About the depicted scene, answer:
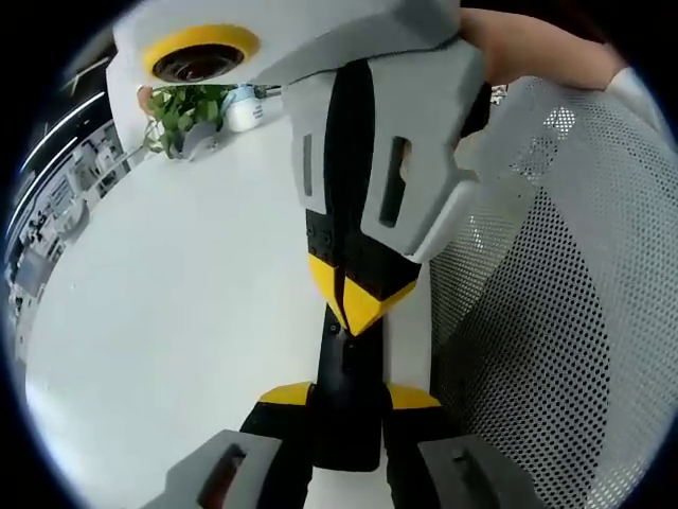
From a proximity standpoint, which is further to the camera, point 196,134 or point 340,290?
point 196,134

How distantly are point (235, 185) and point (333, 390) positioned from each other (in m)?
0.305

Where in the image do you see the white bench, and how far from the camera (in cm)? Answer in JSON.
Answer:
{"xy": [180, 318], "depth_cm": 15.0}

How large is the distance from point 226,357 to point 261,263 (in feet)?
0.286

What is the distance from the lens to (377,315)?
97 mm

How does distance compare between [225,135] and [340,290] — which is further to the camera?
[225,135]

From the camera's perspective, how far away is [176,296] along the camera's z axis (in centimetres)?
16.3

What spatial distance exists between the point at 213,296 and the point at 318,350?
10.4 cm

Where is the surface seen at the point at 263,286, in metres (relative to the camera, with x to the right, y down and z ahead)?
(-0.071, 0.011, 0.171)

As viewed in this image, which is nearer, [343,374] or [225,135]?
[343,374]

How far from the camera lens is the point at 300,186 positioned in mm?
96

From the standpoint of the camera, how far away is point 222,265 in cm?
18.5

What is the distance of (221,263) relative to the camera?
18.6cm

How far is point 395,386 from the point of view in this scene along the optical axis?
0.097 m

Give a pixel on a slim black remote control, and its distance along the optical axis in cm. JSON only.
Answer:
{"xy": [346, 408], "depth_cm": 9.6}

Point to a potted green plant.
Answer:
(185, 111)

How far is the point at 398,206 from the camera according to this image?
0.069 metres

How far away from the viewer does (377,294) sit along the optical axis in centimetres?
8.9

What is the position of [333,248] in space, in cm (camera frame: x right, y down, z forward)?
(-0.8, -1.1, 9.9)

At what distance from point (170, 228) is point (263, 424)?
0.295 metres
